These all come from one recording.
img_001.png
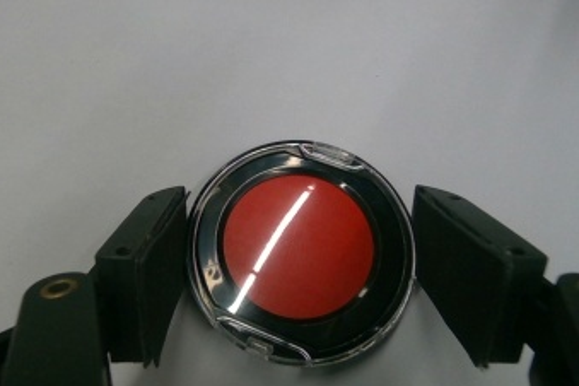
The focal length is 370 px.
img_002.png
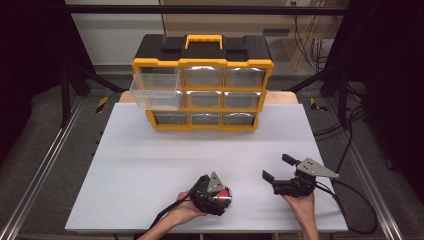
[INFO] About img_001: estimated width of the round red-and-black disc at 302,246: 51 mm
